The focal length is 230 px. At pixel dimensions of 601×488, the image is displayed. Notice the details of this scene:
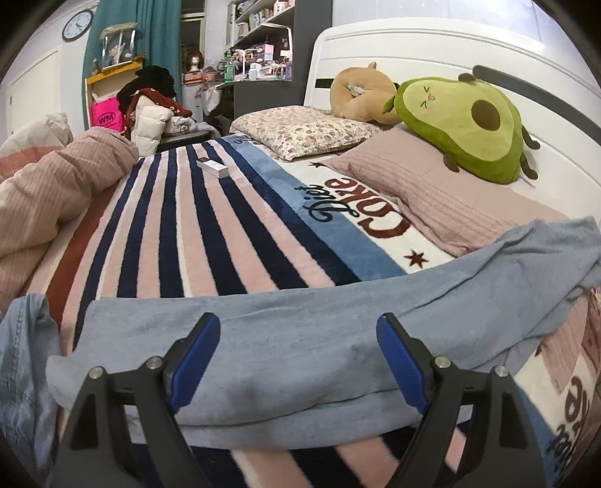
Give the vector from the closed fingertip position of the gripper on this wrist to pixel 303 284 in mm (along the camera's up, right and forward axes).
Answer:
(-2, 6, 136)

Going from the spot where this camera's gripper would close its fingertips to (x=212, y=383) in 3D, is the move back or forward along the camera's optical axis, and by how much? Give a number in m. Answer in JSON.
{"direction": "forward", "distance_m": 0.022}

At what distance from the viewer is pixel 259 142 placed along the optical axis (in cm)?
76.8

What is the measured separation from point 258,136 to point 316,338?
0.76m

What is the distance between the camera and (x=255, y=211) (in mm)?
394

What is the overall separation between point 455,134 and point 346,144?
0.35 metres

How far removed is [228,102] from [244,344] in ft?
4.28

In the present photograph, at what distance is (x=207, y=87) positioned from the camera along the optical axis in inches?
70.34

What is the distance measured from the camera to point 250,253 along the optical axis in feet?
1.01

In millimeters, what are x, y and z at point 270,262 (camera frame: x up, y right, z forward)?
(-12, -37, 295)

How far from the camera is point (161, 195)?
0.46m

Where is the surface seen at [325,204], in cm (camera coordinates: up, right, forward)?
(8.8, 4.8, 41.3)

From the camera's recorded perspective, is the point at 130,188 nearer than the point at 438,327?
No

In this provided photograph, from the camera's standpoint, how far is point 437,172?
1.244 feet

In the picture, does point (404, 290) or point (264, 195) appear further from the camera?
point (264, 195)

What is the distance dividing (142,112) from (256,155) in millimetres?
1228

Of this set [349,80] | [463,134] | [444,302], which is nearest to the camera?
[444,302]

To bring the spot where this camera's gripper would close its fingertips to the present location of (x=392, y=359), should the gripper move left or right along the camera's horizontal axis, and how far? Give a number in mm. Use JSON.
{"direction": "right", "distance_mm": 42}

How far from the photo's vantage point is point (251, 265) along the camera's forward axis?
29.0cm

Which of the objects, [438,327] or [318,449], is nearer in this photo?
[318,449]

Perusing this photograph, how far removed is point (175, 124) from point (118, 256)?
1.43m

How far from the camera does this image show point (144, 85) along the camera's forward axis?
1.03 m

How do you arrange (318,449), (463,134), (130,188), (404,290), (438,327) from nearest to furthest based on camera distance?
(318,449) → (438,327) → (404,290) → (463,134) → (130,188)

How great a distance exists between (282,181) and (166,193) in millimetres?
275

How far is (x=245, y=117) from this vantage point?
2.986 feet

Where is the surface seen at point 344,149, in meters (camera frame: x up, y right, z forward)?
(0.333, 0.144, 0.676)

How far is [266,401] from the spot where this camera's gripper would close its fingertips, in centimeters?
8.0
